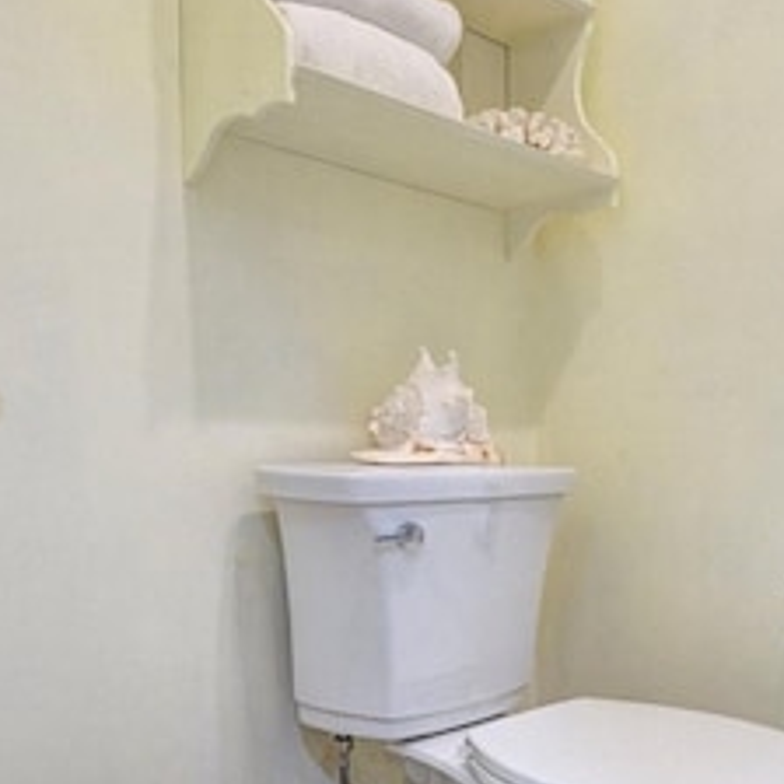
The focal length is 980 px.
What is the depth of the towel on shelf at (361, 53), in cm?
116.3
